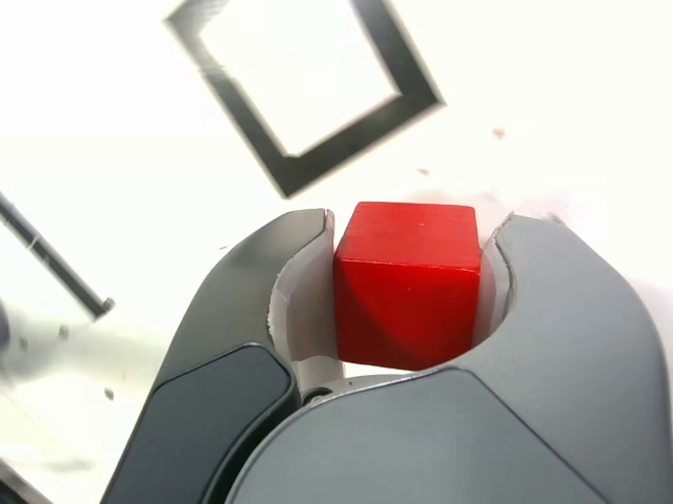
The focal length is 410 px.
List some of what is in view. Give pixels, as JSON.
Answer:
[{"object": "red cube", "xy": [407, 280]}]

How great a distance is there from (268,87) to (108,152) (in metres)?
0.108

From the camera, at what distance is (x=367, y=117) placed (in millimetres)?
196

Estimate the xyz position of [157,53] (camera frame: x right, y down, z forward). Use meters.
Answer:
(-0.089, -0.100, 0.204)

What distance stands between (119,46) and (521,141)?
20.3 centimetres

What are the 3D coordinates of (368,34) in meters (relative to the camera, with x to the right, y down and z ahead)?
(0.015, -0.096, 0.180)

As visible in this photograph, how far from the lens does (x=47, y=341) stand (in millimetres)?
330

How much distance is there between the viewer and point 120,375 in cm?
33.0

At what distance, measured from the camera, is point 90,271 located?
283 millimetres

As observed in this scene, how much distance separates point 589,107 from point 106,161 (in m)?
0.252

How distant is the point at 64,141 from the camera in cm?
23.9

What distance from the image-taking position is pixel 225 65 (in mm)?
200

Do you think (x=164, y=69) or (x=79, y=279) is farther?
(x=79, y=279)

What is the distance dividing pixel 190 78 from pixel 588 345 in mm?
208

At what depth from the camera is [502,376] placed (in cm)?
6.0

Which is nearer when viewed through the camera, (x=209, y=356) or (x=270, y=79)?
(x=209, y=356)

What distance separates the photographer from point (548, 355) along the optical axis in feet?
0.206

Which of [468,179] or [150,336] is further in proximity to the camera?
[150,336]
